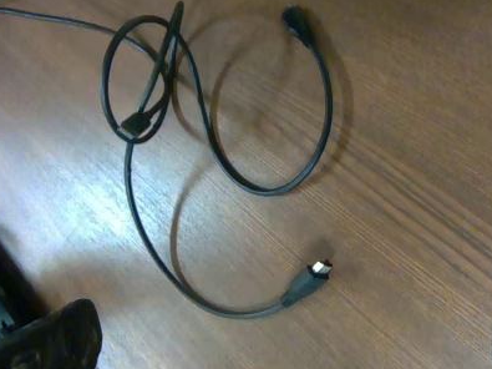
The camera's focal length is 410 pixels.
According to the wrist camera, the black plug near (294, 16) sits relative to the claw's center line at 5.3 cm up.
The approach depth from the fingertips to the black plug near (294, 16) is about 29.0 cm.
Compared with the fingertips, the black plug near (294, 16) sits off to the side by 0.7 cm left.
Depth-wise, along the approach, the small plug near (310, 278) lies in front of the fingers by 17.5 cm.
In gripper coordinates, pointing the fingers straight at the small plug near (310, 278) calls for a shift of 0.7 cm right and 12.6 cm down.
